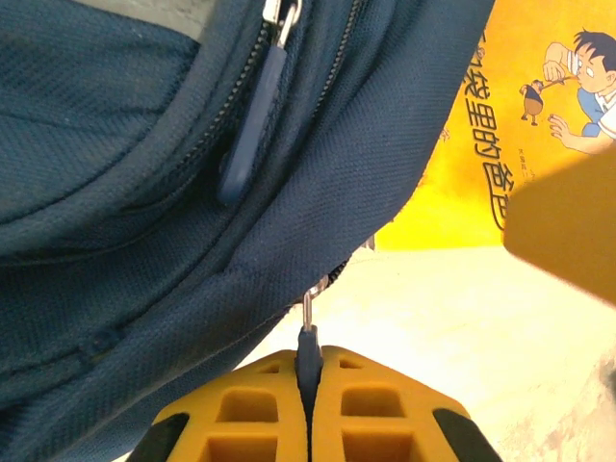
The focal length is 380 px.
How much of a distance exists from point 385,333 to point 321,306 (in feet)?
0.120

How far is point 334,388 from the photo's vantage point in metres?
0.071

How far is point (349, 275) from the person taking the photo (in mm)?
182

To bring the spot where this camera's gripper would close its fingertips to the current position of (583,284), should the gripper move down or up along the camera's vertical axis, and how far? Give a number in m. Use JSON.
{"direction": "up", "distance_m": 0.024}

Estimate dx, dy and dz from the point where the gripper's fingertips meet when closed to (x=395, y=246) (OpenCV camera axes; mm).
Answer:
(40, -26, 73)

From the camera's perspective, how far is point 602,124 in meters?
0.203

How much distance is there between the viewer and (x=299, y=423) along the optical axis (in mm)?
60

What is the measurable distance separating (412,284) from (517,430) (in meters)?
0.107

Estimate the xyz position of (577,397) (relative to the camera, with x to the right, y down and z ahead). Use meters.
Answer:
(0.160, 0.099, 0.217)

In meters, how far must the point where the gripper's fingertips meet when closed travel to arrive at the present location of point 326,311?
0.086

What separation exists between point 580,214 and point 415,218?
0.101 m

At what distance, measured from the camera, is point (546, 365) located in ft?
0.695

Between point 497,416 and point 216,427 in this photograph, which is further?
point 497,416

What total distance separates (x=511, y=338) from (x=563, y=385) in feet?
0.156

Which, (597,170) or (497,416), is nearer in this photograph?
(597,170)

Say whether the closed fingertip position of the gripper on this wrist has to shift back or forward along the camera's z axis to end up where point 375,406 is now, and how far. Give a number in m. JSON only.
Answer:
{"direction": "back", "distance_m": 0.021}

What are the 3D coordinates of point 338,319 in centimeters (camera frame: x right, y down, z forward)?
(1.6, 4.3, 18.1)

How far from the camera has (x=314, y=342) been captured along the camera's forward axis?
0.079 m

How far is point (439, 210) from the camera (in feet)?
0.574

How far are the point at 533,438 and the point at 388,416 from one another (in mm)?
197

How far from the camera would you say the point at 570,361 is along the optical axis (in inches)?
8.51

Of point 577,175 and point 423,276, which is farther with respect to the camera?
point 423,276

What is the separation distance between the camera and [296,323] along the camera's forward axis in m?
0.175

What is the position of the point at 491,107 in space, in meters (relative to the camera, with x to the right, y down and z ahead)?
(0.094, -0.061, 0.186)
